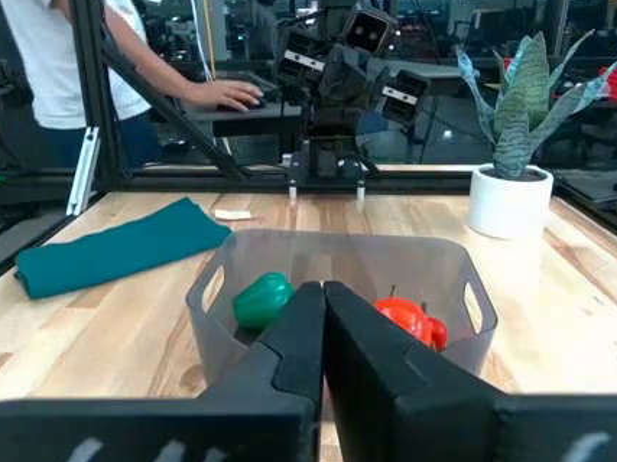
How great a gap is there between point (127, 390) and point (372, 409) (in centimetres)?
31.7

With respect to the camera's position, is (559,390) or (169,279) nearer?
(559,390)

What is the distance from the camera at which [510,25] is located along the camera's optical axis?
324.9cm

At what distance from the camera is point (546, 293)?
48.1 centimetres

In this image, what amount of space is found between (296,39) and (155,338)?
36.7cm

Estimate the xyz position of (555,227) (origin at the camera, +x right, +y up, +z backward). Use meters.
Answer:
(0.328, 0.005, -0.642)

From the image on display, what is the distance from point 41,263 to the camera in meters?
0.492

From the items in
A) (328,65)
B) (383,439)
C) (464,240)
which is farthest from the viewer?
(464,240)

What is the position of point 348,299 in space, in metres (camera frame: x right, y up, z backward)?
(0.008, -0.014, -0.095)

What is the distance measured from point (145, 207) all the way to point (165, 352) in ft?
1.204

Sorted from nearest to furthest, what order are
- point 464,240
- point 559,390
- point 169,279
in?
1. point 559,390
2. point 169,279
3. point 464,240

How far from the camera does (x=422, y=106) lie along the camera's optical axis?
59.5 cm

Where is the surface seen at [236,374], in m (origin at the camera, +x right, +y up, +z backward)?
(-0.010, -0.020, -0.064)

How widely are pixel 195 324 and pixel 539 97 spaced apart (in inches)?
17.96

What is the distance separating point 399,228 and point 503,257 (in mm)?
134

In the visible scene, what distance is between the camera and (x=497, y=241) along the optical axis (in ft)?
1.959

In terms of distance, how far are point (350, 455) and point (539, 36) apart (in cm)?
54.2

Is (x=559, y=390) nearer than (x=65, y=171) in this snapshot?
Yes

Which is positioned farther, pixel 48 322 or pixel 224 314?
pixel 48 322

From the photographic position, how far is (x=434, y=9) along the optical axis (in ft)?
10.585

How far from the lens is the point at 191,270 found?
0.510 meters

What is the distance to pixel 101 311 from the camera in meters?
0.432

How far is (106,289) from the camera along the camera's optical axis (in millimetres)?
468
